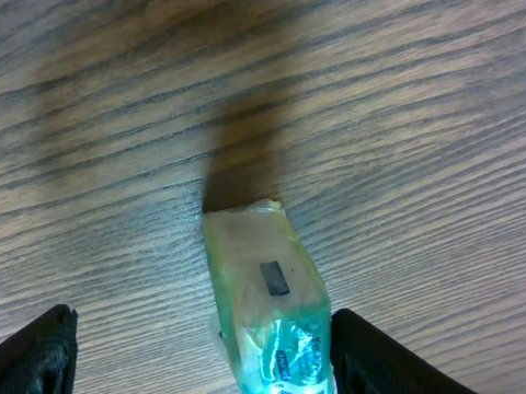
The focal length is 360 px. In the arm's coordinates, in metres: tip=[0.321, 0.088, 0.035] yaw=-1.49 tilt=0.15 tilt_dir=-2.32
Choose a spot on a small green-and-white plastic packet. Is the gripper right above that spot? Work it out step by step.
Small green-and-white plastic packet: at (273, 301)
Spot straight below the gripper: (201, 232)
Error right in the picture ≈ 0.014 m
Error up in the picture ≈ 0.013 m (as if seen from straight overhead; perspective puts the point's pixel below the landing spot)
Picture right, in the arm's axes = (cos(yaw), sin(yaw)) = (cos(-1.49), sin(-1.49)) = (0.081, -0.997)
Picture up, in the arm's axes = (-sin(yaw), cos(yaw)) = (0.997, 0.081)
Move = error right · picture right + error up · picture up = 0.014 · (0.081, -0.997) + 0.013 · (0.997, 0.081) = (0.014, -0.013) m
Goal = tip + move = (0.321, 0.088) + (0.014, -0.013) = (0.335, 0.075) m
Length of the move = √(0.014² + (-0.013)²) = 0.019 m
Lined up (within 0.02 m)? 0.019 < 0.02, so yes
